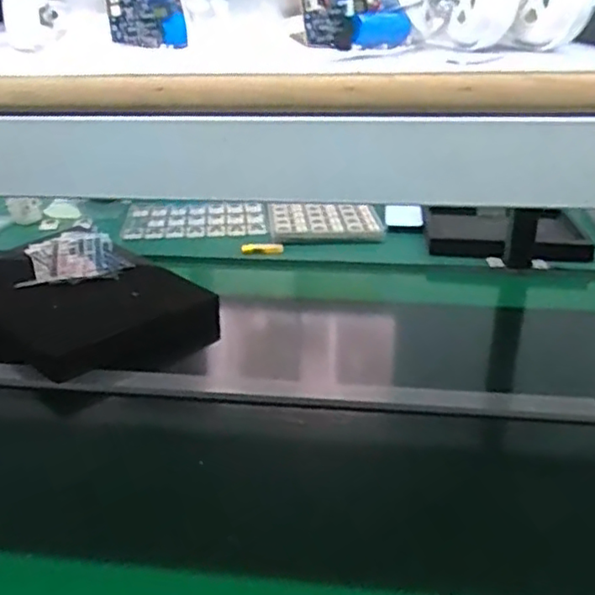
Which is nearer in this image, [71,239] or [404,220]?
[71,239]

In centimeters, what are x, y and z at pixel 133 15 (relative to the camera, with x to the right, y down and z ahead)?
(-10.9, -18.8, 42.0)

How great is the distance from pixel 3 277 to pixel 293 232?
59.0 centimetres

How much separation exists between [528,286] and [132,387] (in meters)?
0.792

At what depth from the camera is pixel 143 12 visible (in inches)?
16.57

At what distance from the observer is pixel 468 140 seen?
0.304 m

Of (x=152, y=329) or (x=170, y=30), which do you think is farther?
(x=152, y=329)

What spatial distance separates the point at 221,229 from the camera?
59.04 inches

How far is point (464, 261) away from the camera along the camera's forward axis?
1329mm

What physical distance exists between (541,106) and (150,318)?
0.824 m

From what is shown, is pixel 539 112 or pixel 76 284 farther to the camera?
pixel 76 284

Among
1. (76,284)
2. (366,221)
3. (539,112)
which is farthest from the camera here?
(366,221)

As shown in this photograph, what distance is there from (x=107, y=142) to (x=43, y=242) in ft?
3.316

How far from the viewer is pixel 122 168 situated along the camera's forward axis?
1.136 feet

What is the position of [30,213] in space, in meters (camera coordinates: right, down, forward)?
(-0.607, -0.192, 1.446)

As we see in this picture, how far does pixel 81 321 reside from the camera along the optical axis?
3.369ft

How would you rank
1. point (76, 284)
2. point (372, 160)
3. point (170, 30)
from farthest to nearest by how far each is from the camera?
point (76, 284) > point (170, 30) > point (372, 160)

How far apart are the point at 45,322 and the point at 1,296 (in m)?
0.116

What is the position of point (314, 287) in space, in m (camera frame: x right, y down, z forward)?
(0.035, -0.021, 1.354)

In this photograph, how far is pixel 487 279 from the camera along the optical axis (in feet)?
4.326

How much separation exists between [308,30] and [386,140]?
8.2cm

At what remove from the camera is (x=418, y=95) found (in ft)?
0.942

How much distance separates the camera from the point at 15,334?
3.341 ft
